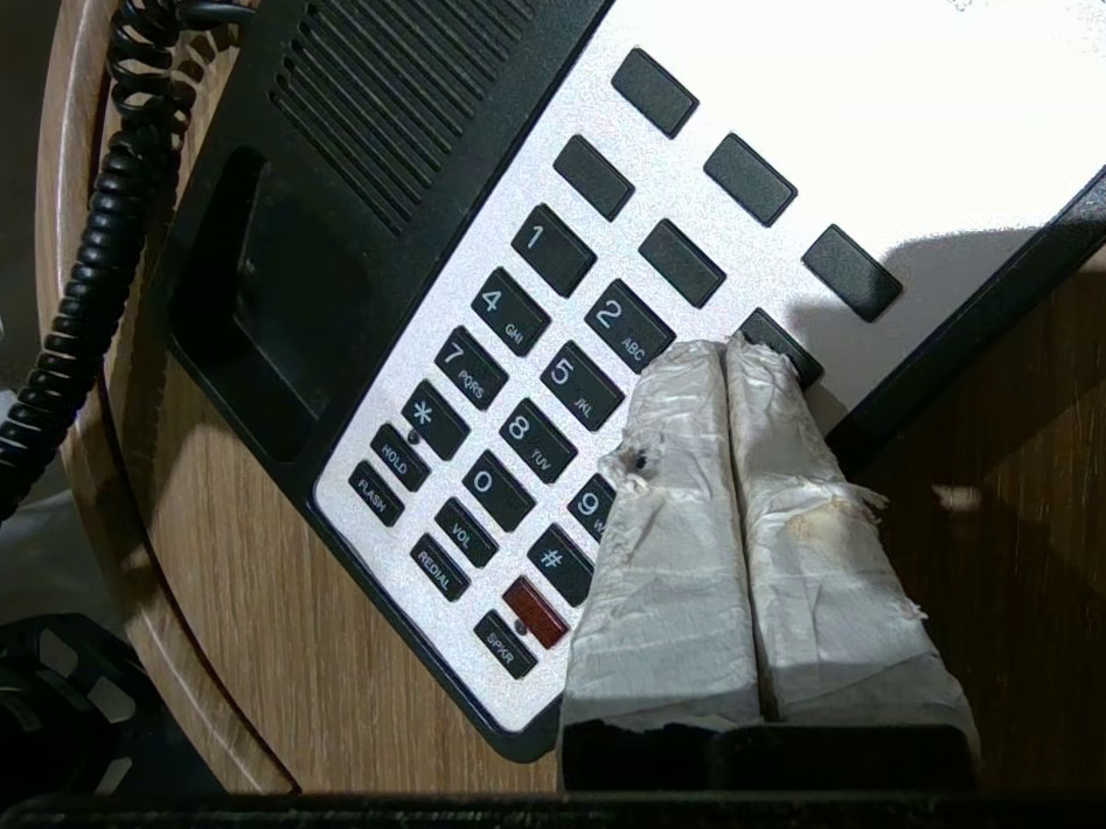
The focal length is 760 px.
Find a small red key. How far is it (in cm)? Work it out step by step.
Position in the image: (537, 611)
Edge pixels: (510, 587), (560, 639)
Apparent size = √((560 − 510)² + (639 − 587)²) = 72 px
Real size ≈ 1.6 cm
Depth = focal length × real size / apparent size = 760 × 1.6 / 72 = 16.9 cm
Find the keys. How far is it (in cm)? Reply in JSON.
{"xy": [583, 388], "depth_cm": 14.7}
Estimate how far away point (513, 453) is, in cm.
15.8
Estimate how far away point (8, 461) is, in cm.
22.8
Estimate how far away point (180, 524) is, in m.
0.246
